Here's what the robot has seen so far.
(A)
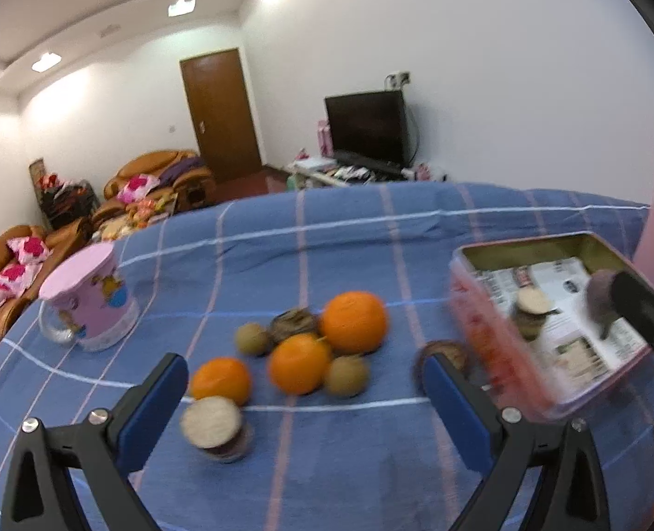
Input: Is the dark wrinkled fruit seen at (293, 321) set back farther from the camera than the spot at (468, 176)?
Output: No
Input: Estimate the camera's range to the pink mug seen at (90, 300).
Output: 0.19 meters
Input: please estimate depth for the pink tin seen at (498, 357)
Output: 0.15 meters
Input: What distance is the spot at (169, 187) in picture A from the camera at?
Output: 2.77 meters
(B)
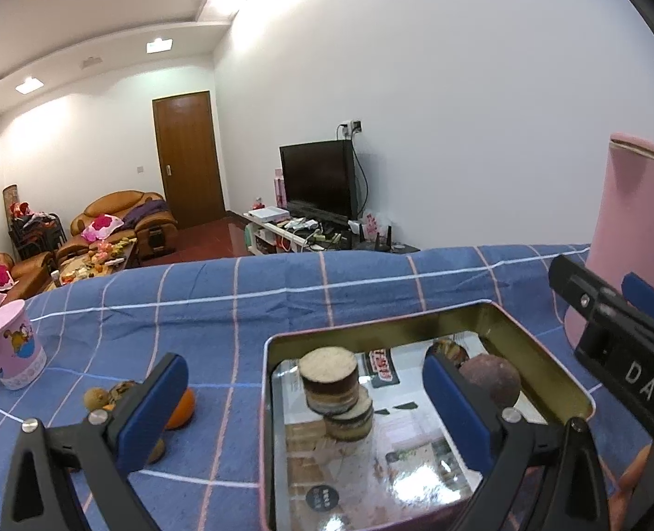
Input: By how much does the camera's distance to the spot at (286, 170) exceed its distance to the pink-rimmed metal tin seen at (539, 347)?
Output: 1.82 meters
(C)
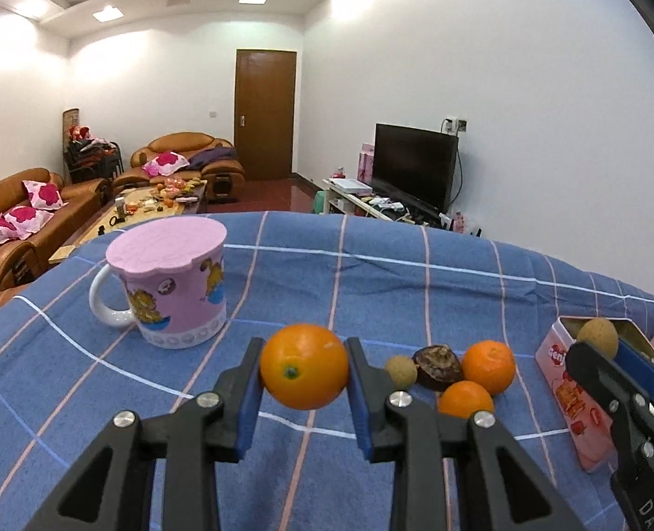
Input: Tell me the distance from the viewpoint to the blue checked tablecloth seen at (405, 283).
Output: 0.27 meters
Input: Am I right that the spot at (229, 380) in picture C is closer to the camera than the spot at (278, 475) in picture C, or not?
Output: Yes
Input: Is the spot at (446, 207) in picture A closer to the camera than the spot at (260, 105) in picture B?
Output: Yes
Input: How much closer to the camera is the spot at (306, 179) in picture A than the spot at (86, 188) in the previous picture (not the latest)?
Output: 0.65 meters
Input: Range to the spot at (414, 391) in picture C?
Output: 0.19 meters
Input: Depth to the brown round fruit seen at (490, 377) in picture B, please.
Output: 0.15 meters
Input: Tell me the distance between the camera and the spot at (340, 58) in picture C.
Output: 2.50 meters
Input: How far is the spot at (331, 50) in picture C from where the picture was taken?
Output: 2.63 meters
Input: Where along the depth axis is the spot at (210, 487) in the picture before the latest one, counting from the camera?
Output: 0.13 meters
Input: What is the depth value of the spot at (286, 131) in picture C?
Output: 3.91 meters
